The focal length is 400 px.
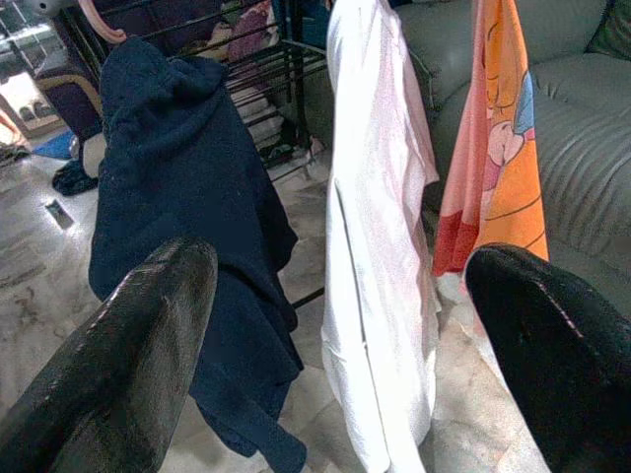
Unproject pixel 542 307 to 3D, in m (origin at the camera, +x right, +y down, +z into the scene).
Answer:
(0.041, 0.013, 0.073)

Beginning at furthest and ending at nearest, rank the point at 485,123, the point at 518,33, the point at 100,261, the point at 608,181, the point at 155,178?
the point at 608,181 → the point at 485,123 → the point at 518,33 → the point at 155,178 → the point at 100,261

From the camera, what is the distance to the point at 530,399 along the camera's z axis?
0.078 m

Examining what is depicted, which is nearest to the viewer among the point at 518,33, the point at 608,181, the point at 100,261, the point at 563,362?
the point at 563,362

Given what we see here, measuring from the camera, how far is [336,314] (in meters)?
0.400

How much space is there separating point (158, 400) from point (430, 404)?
856 millimetres

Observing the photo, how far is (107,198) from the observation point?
29.4cm

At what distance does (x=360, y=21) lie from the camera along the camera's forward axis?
16.18 inches

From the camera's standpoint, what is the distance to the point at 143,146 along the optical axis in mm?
325

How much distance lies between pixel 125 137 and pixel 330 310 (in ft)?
0.785

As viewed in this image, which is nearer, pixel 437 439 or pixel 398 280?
pixel 398 280

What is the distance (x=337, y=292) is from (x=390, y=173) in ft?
0.730

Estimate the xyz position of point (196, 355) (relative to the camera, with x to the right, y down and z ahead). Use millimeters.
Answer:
(-28, 27, 91)

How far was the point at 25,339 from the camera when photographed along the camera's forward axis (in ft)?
4.120

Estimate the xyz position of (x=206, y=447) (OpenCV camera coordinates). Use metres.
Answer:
(-0.244, 0.460, 0.864)

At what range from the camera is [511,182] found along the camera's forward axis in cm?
44.5

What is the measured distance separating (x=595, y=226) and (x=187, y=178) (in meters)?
0.653

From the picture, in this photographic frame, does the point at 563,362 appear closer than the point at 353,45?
Yes

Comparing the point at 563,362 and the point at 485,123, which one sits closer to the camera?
the point at 563,362

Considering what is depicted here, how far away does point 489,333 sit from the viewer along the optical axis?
0.094m

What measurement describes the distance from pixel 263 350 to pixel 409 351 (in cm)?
29.5

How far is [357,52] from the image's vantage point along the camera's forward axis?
15.81 inches

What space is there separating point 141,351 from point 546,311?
2.72 inches
